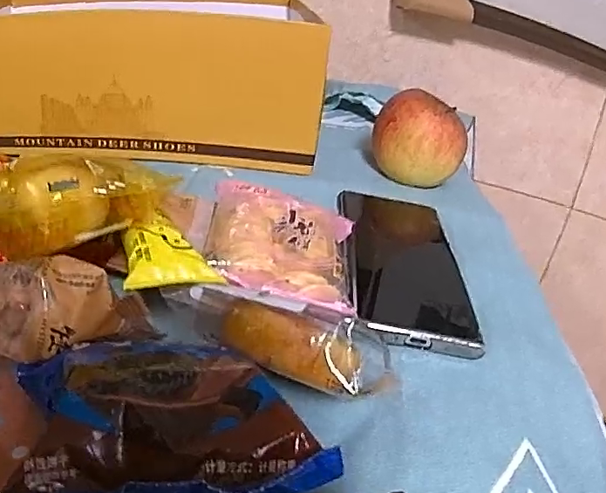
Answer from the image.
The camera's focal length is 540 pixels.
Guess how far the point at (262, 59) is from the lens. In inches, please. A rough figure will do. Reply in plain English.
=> The estimated depth of the point at (262, 59) from the camera is 14 inches.
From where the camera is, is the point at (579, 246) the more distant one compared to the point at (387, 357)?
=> Yes.
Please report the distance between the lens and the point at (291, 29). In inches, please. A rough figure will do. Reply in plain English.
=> The distance between the camera and the point at (291, 29) comes out to 14 inches.
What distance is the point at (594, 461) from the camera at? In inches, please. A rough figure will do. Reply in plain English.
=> From the look of it, the point at (594, 461) is 9 inches from the camera.
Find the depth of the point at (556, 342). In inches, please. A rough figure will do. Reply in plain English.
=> The point at (556, 342) appears at a camera distance of 11 inches.
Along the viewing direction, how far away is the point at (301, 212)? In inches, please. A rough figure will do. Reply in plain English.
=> Seen from the camera, the point at (301, 212) lies at a depth of 11 inches.
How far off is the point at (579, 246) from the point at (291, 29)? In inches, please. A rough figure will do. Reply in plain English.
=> Straight-line distance, the point at (291, 29) to the point at (579, 246): 25 inches.
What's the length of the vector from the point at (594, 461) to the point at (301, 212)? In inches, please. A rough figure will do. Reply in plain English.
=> As the crow flies, the point at (594, 461) to the point at (301, 212) is 8 inches.
